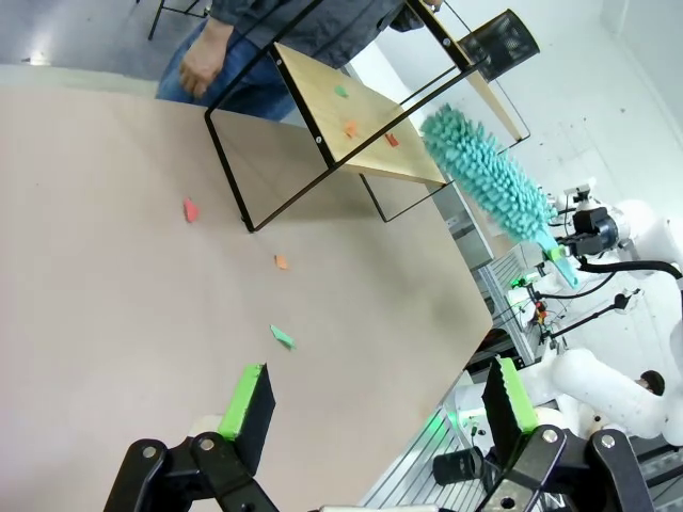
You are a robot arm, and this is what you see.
the spot at pixel [407, 294] depth beyond the spot at pixel [234, 305]: 33 cm.
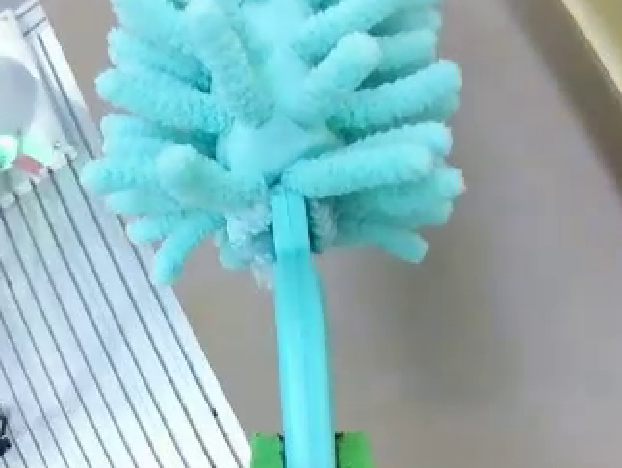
the spot at pixel [597, 455] depth beyond the spot at pixel [318, 218]: 37 cm.
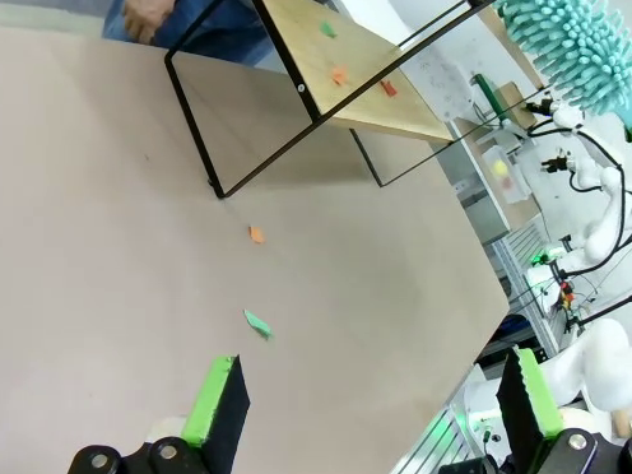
the spot at pixel [582, 348] depth beyond the spot at pixel [596, 469]: 78 cm.
